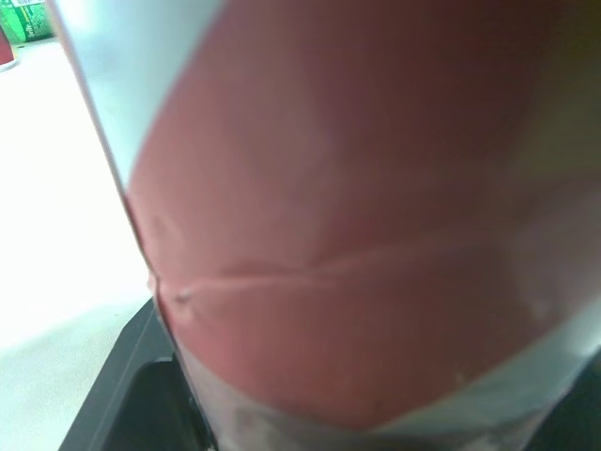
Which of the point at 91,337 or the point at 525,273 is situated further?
the point at 91,337

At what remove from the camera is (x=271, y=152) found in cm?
5.1

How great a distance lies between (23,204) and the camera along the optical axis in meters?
0.174

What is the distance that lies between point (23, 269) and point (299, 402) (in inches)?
5.12

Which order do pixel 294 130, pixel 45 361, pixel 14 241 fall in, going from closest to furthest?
pixel 294 130, pixel 45 361, pixel 14 241

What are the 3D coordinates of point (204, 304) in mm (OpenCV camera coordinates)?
(-16, 13, 62)

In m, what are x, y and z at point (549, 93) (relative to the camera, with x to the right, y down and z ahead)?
(0.033, -0.018, 0.049)

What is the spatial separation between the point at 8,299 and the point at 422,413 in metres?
0.138

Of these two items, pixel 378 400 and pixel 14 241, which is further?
pixel 14 241

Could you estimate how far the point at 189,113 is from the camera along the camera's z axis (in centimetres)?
5.2

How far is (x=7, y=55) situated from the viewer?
0.422 m

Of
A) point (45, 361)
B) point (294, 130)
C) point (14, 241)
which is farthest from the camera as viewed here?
point (14, 241)

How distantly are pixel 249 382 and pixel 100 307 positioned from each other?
0.080 m

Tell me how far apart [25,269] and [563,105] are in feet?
0.555

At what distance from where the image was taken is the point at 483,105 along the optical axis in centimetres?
4.9

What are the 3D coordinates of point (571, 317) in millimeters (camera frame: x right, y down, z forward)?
(48, 16, 66)

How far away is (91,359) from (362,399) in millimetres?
84

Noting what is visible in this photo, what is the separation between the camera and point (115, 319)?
116mm

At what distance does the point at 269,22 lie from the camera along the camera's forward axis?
0.150ft

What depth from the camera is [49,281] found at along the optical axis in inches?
5.18

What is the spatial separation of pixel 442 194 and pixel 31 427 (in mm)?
110

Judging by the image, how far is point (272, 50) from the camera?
1.86 inches

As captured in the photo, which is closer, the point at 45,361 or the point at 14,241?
the point at 45,361
